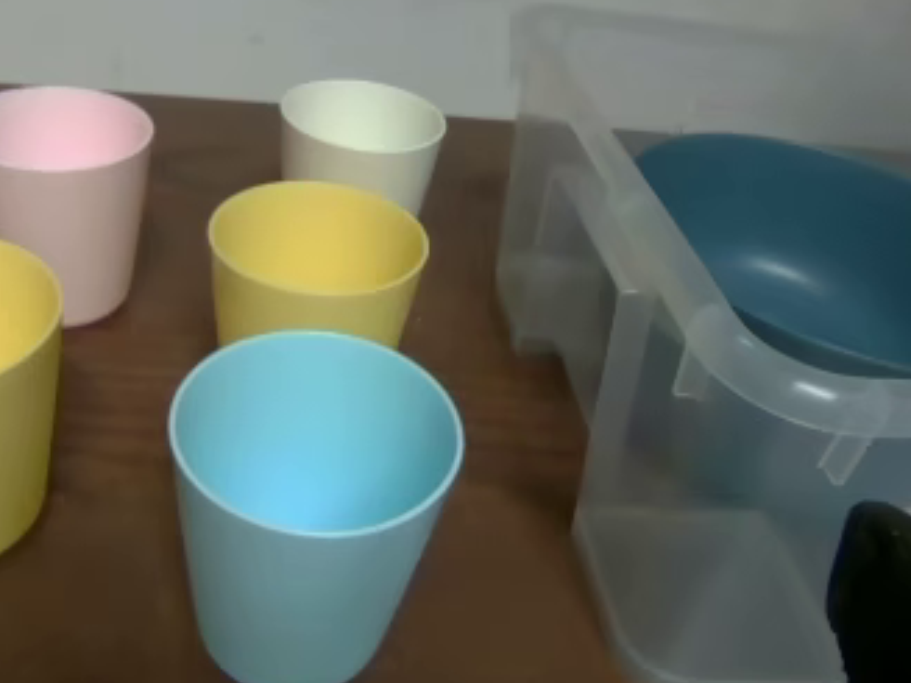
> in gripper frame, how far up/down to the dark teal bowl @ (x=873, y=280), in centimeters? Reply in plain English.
It's 12.1 centimetres down in the gripper's frame.
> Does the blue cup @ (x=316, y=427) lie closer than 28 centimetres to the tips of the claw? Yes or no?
yes
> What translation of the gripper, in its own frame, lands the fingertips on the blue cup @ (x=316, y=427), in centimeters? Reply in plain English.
Shift 2.0 centimetres left, 10.2 centimetres down and 15.2 centimetres forward.
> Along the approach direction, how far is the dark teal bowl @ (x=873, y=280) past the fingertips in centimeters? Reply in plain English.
28.0 centimetres along the approach axis.
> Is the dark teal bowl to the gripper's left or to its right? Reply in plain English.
Should be right.
